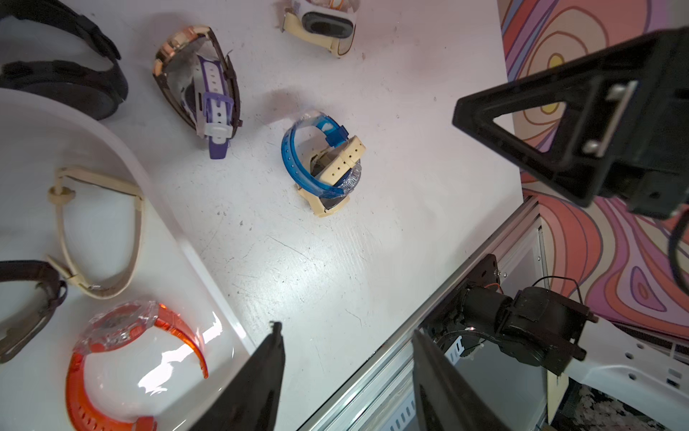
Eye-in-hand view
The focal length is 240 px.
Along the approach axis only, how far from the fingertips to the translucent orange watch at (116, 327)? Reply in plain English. Something like 0.047 metres.
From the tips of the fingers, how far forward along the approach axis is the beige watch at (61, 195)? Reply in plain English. About 0.073 metres, forward only.
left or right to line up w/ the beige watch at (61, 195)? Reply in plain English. Left.
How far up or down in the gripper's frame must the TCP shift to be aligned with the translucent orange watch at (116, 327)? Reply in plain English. Shift 0.047 metres down.
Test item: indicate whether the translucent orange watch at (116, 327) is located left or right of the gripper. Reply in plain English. Easy: left.
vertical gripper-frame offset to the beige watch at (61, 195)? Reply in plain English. A correction of 0.030 metres up.
